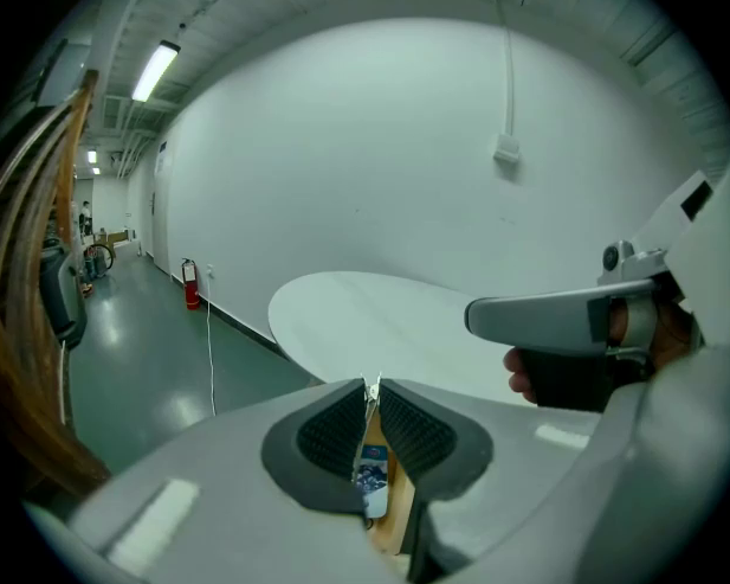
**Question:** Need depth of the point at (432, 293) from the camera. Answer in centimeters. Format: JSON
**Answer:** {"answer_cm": 55.2}

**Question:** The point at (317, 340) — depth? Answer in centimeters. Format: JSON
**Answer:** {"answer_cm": 23.7}

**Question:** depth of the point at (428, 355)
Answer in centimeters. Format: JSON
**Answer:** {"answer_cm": 24.6}

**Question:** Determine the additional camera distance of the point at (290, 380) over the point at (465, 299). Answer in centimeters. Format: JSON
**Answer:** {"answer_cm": 41.3}

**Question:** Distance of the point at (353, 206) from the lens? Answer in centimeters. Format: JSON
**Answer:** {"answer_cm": 69.0}

